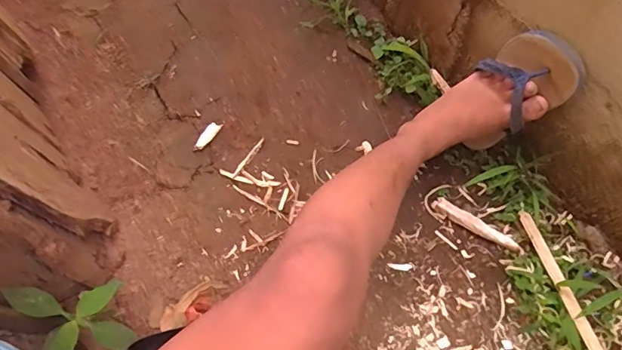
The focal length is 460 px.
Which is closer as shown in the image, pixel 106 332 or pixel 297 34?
pixel 106 332

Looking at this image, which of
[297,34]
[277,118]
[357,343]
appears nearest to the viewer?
[357,343]

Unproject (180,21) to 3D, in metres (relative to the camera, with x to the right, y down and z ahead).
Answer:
(-0.252, -0.295, 0.892)

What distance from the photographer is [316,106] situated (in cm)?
81.4

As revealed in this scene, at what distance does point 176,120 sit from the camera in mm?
774

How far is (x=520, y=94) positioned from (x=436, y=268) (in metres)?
0.272

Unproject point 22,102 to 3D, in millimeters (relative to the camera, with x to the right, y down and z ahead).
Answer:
(-382, -95, 614)

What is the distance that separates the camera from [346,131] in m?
0.782

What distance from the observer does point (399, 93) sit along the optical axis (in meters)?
0.808

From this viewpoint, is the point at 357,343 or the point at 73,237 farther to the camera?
the point at 357,343

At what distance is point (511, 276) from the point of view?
0.677 m

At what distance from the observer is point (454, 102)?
2.219 feet

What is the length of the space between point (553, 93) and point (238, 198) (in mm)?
453

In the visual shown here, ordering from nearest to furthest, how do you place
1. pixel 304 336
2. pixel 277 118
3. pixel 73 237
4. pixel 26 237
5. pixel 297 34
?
pixel 304 336 < pixel 26 237 < pixel 73 237 < pixel 277 118 < pixel 297 34

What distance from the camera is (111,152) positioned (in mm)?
710

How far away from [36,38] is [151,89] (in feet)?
0.730

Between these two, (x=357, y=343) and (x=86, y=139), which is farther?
(x=86, y=139)

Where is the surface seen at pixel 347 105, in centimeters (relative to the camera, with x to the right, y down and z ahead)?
(6.4, -12.3, 81.4)

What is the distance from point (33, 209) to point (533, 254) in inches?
25.31

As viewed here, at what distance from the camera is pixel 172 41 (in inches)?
33.74

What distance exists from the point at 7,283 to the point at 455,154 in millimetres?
629

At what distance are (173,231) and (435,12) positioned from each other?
0.518 meters

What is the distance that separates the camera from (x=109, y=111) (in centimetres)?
76.8
